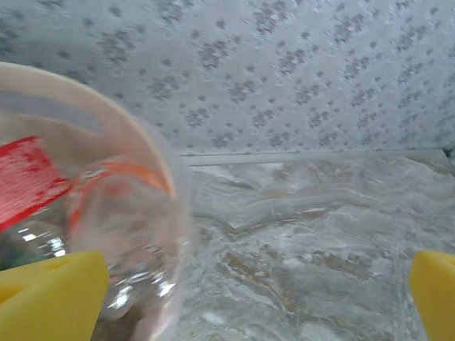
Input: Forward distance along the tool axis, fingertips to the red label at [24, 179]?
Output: 0.103 meters
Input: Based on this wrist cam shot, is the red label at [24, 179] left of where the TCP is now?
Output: yes
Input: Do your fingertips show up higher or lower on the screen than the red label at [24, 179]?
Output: lower
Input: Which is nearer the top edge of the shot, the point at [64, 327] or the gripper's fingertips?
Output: the gripper's fingertips
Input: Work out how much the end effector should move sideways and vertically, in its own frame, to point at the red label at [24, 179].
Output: left by 0.152 meters / down by 0.031 meters
